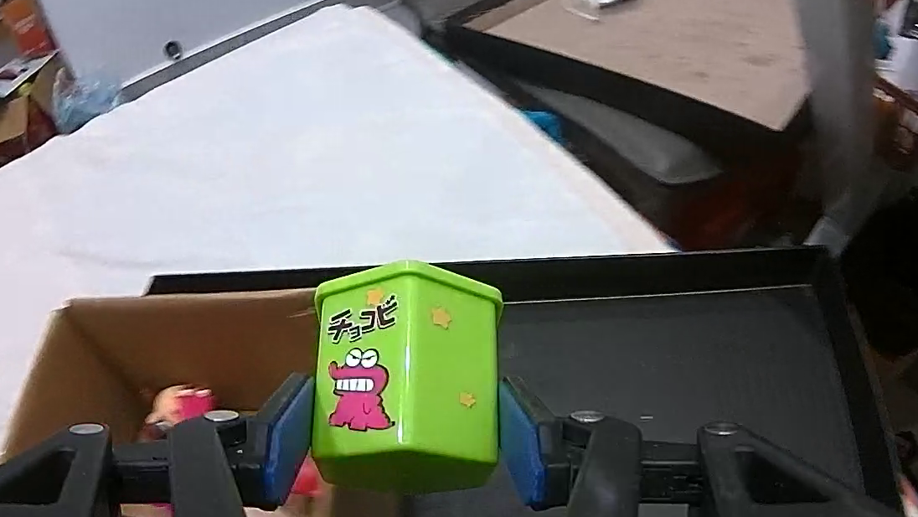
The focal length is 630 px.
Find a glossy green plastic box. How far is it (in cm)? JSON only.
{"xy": [408, 382], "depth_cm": 12.0}
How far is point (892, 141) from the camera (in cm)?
38.7
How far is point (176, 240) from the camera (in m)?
0.433
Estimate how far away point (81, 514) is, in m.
0.064
